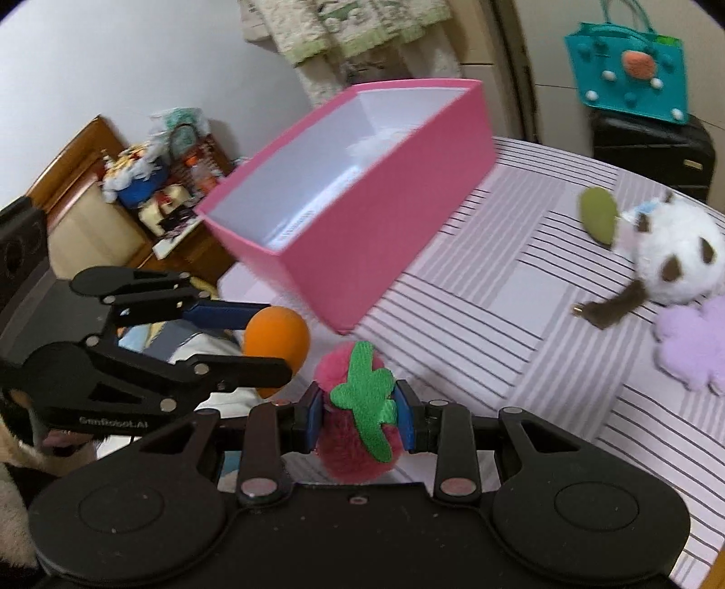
- larger camera distance the spot at <418, 564> or the spot at <403, 74>: spot at <403, 74>
- nearest pick (the spot at <311, 184>, the spot at <190, 138>): spot at <311, 184>
- the spot at <459, 325> camera range (millimeters): 259
- the spot at <242, 295> distance from viewpoint (millimeters): 394
